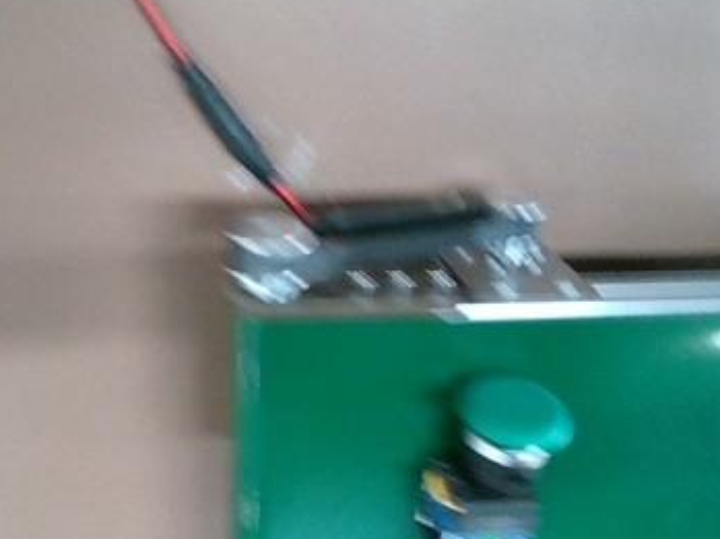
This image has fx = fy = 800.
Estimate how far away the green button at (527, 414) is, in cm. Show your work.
True span ≈ 4.3 cm
Edge pixels: (460, 407), (572, 419)
Span in pixels = √((572 − 460)² + (419 − 407)²) = 113 px
Depth = focal length × true span / span in pixels = 800 × 4.3 / 113 = 30.4 cm
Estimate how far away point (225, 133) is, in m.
0.303
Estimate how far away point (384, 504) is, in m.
0.322
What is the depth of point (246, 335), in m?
0.277
